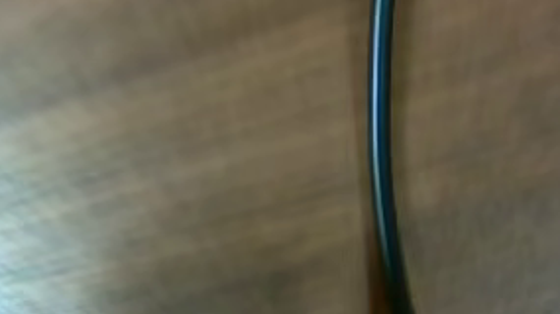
Prompt: How far is the surface at (x=409, y=42) away from the surface at (x=549, y=199), in centimeters? Answer in a sentence.
Response: The surface at (x=549, y=199) lies at a distance from the surface at (x=409, y=42) of about 3.1 cm.

Prompt: What's the camera depth reading for the surface at (x=507, y=110), in centimeters? Answer in a sentence.
Response: The surface at (x=507, y=110) has a depth from the camera of 10.5 cm.

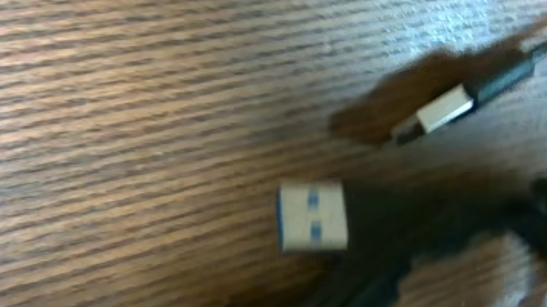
Prompt: How far is the surface at (x=45, y=46) away from the surface at (x=17, y=115), in centimeters? Answer in a sentence.
Response: The surface at (x=17, y=115) lies at a distance from the surface at (x=45, y=46) of about 1.1 cm.

Prompt: What's the camera depth reading for the surface at (x=45, y=46), in centimeters? Answer in a sentence.
Response: The surface at (x=45, y=46) has a depth from the camera of 7.6 cm.

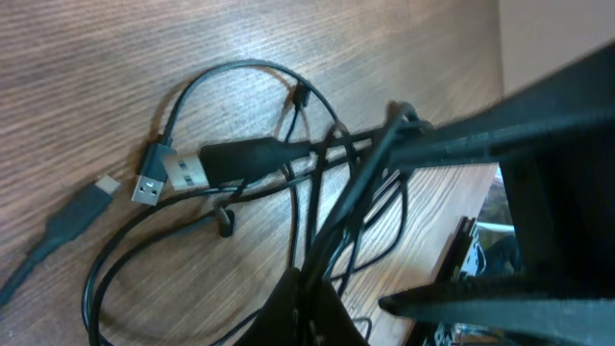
Prompt: How far is the surface at (x=319, y=259) away from the surface at (x=159, y=49), in centimeters? Answer in a sentence.
Response: The surface at (x=159, y=49) lies at a distance from the surface at (x=319, y=259) of about 13.5 cm.

Prompt: What's the camera depth reading for the surface at (x=576, y=20), in centimeters? Answer in a sentence.
Response: The surface at (x=576, y=20) has a depth from the camera of 62.0 cm.

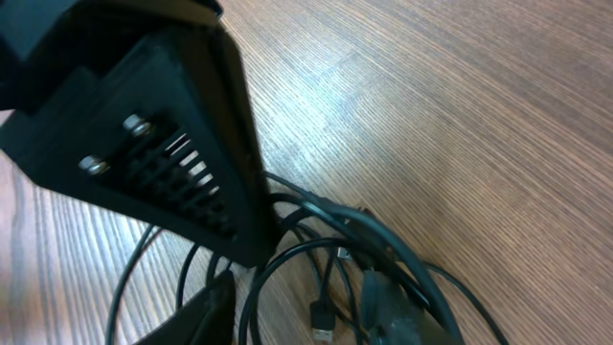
Prompt: How far is the surface at (x=418, y=72) away from the surface at (x=477, y=248), in centimeters? Answer in a sentence.
Response: The surface at (x=477, y=248) lies at a distance from the surface at (x=418, y=72) of about 13.8 cm.

Prompt: What's the camera depth reading for the surface at (x=418, y=72), in centimeters? Answer in a sentence.
Response: The surface at (x=418, y=72) has a depth from the camera of 24.3 cm.

